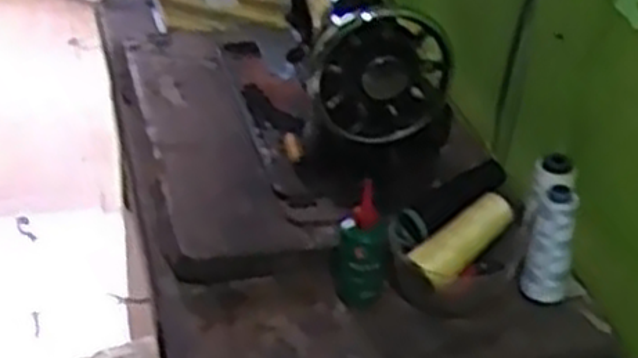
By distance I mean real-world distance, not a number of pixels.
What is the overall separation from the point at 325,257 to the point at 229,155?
202 millimetres

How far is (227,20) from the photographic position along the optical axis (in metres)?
1.506

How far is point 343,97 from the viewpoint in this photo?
3.272ft

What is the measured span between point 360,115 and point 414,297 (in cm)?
19.1

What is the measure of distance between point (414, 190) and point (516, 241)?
13.7 centimetres

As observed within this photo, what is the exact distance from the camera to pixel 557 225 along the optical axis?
93.3 centimetres

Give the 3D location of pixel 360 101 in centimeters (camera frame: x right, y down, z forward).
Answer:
(4.0, -7.5, 101.1)

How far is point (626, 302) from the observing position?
40.44 inches

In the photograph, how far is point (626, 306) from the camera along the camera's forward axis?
102.6 centimetres

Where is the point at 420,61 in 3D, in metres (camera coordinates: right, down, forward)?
(0.098, -0.114, 1.004)

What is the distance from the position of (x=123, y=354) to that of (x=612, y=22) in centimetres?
108.3

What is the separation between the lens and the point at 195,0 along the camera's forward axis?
1561 mm

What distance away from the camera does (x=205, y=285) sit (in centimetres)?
100.3

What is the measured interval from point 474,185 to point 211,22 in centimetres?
65.0

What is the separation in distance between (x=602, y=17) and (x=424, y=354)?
1.288 ft

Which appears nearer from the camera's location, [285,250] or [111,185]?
[285,250]

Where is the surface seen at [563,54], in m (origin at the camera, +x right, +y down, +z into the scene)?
(0.263, -0.134, 1.099)

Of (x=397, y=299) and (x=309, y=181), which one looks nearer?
(x=397, y=299)

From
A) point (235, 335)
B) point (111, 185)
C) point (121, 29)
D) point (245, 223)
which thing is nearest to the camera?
point (235, 335)

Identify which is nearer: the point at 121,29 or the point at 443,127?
the point at 443,127

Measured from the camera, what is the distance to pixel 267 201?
3.473 ft

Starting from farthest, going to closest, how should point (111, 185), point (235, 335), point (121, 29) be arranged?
point (111, 185) → point (121, 29) → point (235, 335)

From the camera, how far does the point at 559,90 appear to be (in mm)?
1106
